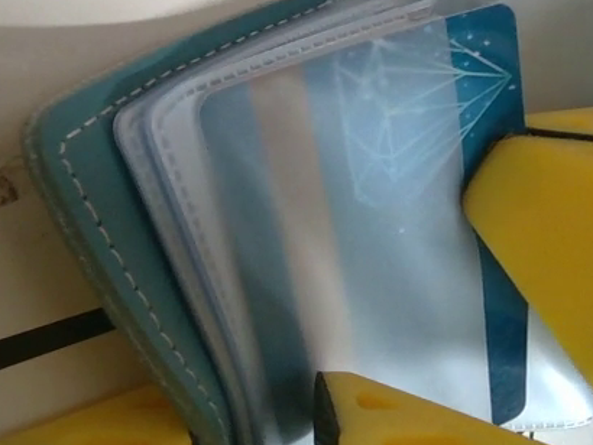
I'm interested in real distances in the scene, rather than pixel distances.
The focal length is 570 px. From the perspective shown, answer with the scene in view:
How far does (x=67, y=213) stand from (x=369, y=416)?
4.5 cm

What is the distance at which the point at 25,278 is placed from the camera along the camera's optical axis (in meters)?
0.068

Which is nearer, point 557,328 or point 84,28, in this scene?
point 84,28

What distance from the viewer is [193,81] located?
2.69 inches

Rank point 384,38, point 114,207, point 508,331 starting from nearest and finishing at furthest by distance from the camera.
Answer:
point 114,207 < point 384,38 < point 508,331

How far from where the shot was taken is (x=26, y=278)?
68mm

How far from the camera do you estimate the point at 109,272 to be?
6.4cm

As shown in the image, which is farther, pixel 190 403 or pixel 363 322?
pixel 363 322

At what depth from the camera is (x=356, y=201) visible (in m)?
0.092

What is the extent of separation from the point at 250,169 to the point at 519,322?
71 mm

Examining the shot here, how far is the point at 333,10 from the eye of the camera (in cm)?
8.4

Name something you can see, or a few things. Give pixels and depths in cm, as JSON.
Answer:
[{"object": "blue credit card", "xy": [421, 129], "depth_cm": 9.4}]

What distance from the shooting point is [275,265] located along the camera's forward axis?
0.084 m

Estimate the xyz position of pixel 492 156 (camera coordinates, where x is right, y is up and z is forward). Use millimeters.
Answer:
(33, 11, 98)

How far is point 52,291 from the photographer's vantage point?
0.232 ft

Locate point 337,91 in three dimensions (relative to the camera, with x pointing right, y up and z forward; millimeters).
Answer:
(6, 19, 84)
